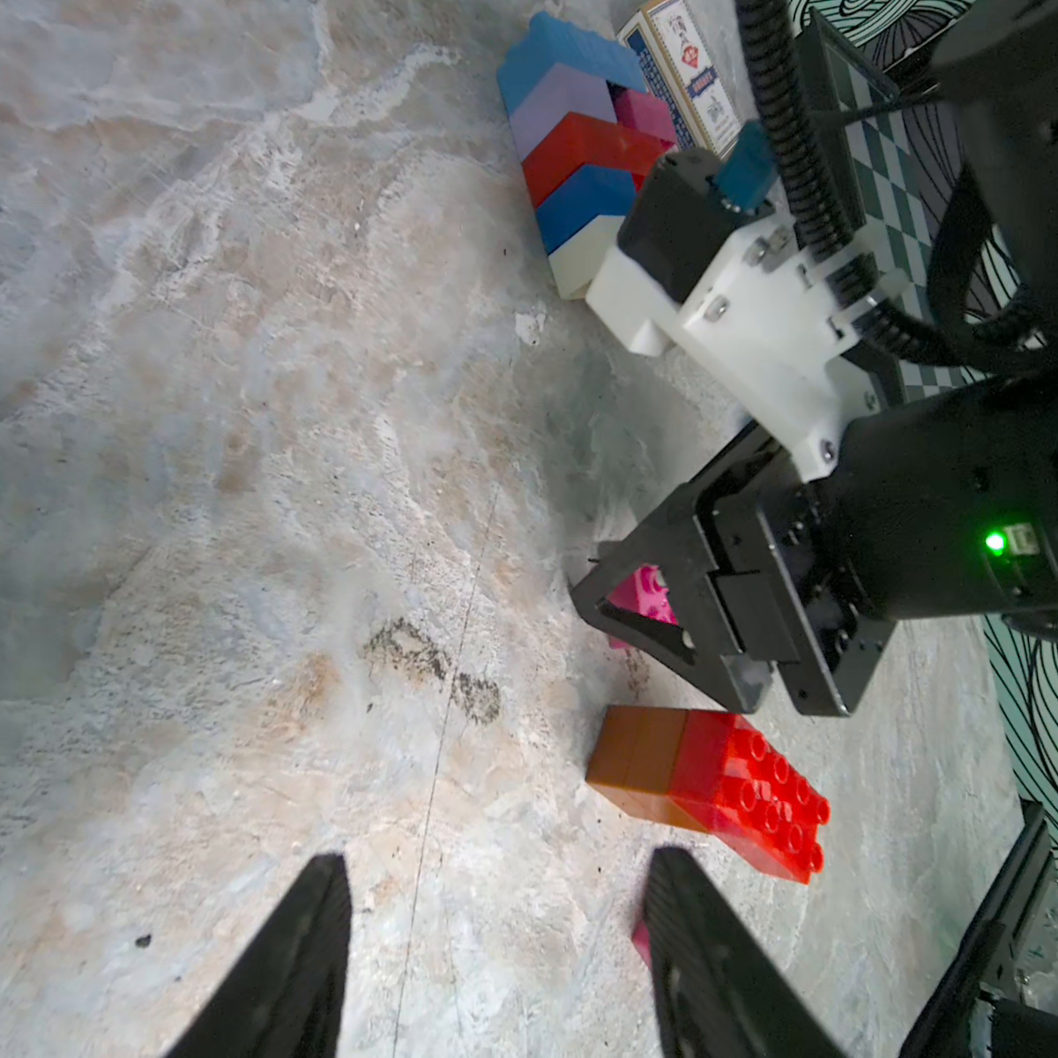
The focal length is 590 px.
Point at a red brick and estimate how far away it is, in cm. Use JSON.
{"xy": [733, 795], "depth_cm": 19.4}
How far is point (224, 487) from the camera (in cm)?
16.7
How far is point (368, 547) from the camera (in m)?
0.191
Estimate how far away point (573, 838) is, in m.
0.223
